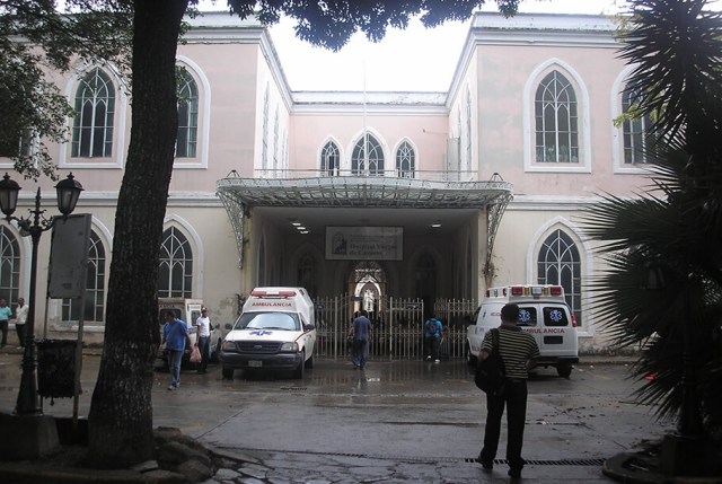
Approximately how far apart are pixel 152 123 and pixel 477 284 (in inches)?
636

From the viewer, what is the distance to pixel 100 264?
69.9 ft

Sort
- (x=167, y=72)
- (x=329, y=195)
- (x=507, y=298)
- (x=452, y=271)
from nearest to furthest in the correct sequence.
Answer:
(x=167, y=72), (x=507, y=298), (x=329, y=195), (x=452, y=271)

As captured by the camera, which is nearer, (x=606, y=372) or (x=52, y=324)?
(x=606, y=372)

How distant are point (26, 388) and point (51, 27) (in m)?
7.13

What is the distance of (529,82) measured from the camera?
71.3ft

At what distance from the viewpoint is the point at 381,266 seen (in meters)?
31.0

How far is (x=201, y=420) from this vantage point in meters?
9.63

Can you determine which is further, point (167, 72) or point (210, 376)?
point (210, 376)

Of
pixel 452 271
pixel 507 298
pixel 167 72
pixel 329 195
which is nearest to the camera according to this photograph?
pixel 167 72

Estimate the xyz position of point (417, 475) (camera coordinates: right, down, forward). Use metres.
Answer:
(0.59, 2.43, 6.57)

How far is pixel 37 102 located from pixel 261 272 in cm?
1231

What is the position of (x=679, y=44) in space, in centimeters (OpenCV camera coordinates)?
(335, -208, 663)

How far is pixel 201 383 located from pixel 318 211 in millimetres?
8840

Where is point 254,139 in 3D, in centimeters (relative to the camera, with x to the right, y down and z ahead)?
(-358, -345, 2122)

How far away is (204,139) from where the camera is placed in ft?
69.7

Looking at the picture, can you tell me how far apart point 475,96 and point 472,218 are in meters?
4.29

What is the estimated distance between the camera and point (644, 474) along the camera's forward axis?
20.9 feet

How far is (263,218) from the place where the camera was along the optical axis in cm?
2320

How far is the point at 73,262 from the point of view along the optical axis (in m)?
7.06

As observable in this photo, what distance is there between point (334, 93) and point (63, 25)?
60.9 ft

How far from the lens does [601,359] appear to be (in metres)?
20.1
